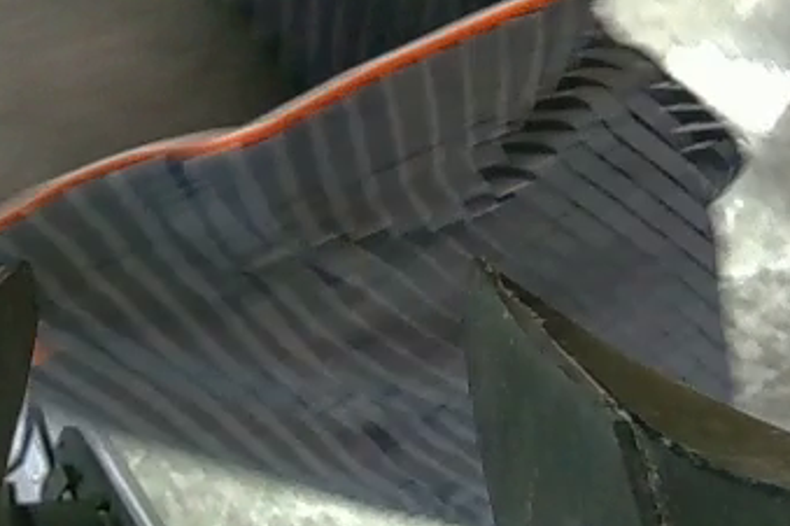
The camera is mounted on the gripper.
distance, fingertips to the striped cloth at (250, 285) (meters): 0.008
